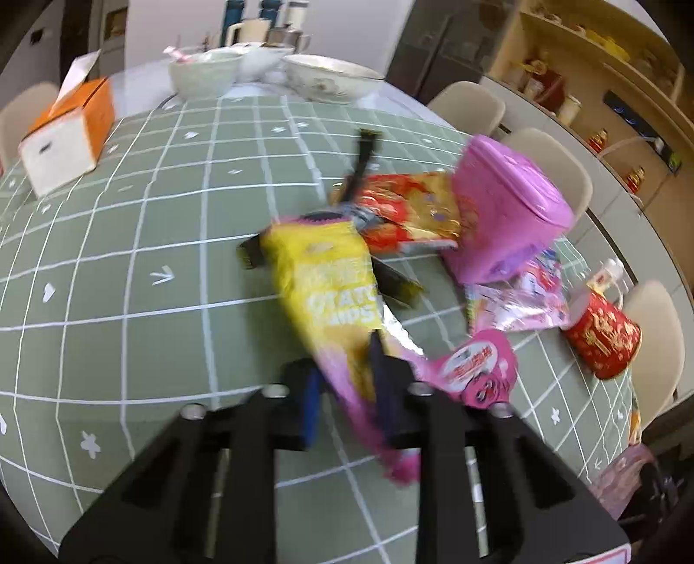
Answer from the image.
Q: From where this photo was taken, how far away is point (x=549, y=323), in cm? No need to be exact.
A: 17 cm
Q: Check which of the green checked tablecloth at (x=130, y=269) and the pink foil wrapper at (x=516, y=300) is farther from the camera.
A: the pink foil wrapper
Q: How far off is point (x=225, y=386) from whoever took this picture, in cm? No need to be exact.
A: 11 cm
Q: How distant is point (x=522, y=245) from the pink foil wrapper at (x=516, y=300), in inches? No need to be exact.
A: 2 in
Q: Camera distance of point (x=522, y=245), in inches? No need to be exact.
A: 6 in
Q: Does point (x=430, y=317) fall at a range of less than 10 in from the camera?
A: yep
